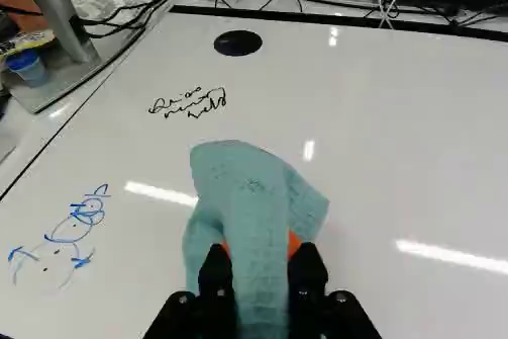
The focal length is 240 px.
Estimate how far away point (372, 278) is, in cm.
22.0
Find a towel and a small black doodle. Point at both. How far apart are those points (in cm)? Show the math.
Towel: pixel (254, 196), depth: about 13.6 cm
Small black doodle: pixel (195, 97), depth: about 36.8 cm
Gap across the image: about 17.9 cm
Depth gap = 36.8 - 13.6 = 23.2 cm
Distance = sqrt(gap across the image^2 + depth gap^2) = sqrt(17.9^2 + 23.2^2) = 29.3 cm
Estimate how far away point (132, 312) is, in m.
0.207
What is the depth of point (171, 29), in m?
0.477
